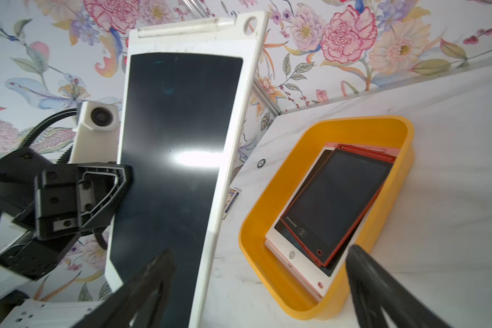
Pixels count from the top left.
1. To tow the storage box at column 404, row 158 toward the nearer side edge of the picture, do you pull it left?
no
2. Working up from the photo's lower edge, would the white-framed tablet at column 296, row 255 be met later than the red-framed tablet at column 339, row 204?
no
